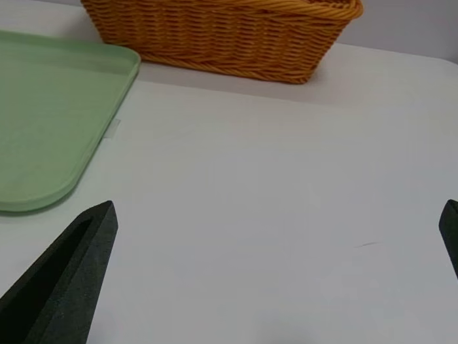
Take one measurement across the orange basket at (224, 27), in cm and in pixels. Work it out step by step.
True size ≈ 24.3 cm
Edge pixels: (101, 39), (336, 39)
Size in pixels = 336 − 101 = 235 px
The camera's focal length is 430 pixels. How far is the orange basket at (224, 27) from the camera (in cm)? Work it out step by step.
Distance from the camera = focal length × true size / size in pixels = 430 × 24.3 / 235 = 44.5 cm
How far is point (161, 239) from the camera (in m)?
0.26
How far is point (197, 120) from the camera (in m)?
0.38
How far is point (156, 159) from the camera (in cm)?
32.4
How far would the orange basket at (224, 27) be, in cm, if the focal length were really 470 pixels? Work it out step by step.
Distance from the camera = focal length × true size / size in pixels = 470 × 24.3 / 235 = 48.6 cm
